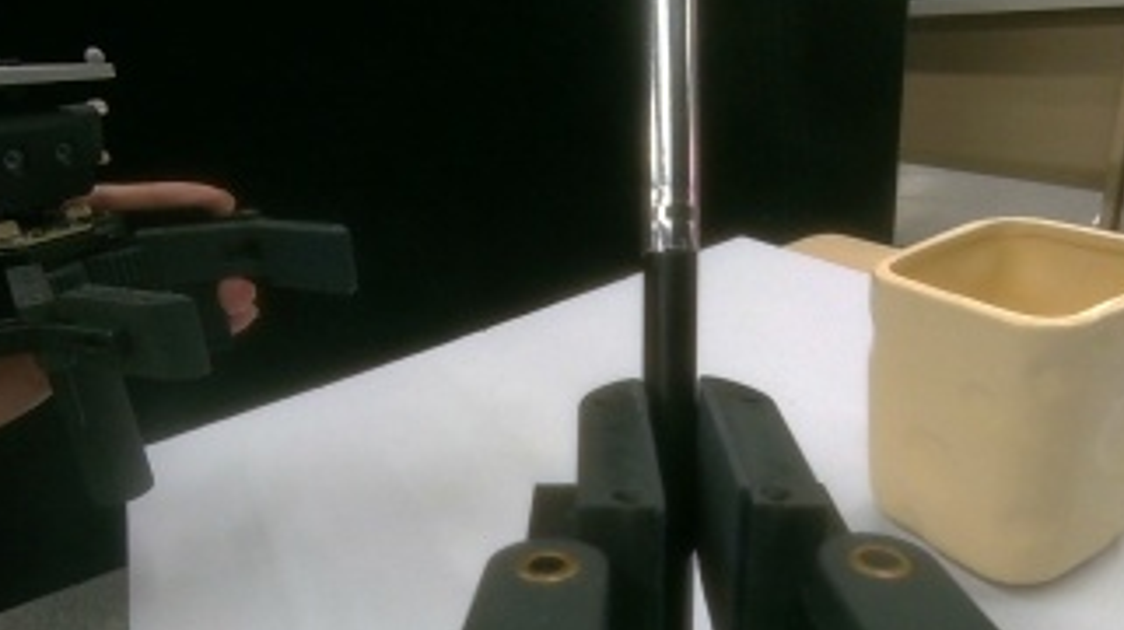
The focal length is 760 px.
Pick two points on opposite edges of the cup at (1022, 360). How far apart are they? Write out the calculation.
True size ~ 13.6 cm
Opposite edges: (980, 571), (1050, 220)
Size in the image = sqrt((1050 - 980)**2 + (571 - 220)**2) = 358 px
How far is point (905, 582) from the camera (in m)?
0.066
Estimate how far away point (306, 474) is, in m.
0.419
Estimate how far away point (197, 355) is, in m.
0.212
